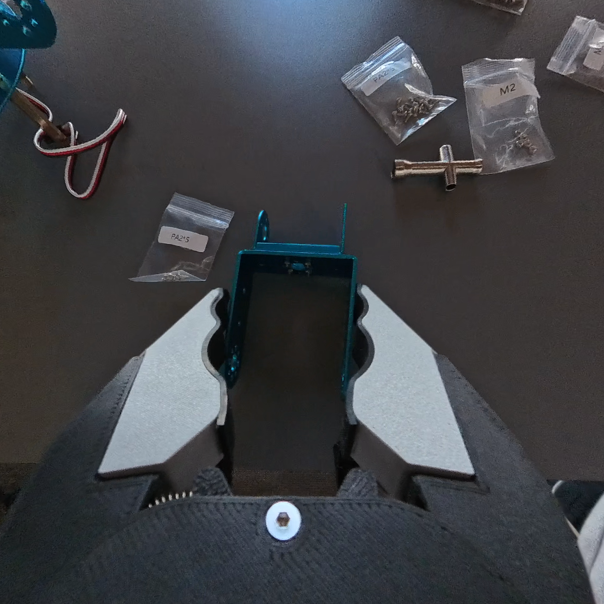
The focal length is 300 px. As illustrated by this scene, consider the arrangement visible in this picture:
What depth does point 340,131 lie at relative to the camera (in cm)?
18.3

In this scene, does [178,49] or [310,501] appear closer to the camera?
[310,501]

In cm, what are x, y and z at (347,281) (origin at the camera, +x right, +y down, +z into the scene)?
(2.4, -1.0, 15.9)

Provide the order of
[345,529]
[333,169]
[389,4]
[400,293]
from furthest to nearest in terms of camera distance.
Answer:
[389,4], [333,169], [400,293], [345,529]

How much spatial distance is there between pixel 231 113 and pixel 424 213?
134 mm

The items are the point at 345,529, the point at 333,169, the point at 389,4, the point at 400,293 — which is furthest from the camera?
the point at 389,4

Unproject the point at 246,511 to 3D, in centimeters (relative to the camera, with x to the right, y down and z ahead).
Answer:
(-1.0, 3.7, 4.9)

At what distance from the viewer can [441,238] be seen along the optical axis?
0.533 feet

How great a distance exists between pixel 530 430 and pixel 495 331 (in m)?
0.047

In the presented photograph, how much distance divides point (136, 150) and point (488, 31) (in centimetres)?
23.0

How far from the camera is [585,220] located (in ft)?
0.527

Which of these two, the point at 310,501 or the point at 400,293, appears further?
the point at 400,293

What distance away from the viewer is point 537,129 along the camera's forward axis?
0.555ft

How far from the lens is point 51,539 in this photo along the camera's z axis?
0.157 ft

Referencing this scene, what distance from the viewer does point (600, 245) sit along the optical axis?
157mm

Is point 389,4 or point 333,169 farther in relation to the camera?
point 389,4

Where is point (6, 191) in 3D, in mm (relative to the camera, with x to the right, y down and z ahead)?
(-188, -69, 184)

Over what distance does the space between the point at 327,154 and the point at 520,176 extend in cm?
10.5

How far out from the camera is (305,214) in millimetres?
170

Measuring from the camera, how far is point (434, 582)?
0.042 m

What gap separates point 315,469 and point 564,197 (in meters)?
0.191

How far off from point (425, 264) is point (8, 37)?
188 millimetres

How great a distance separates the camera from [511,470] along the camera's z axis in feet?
0.200
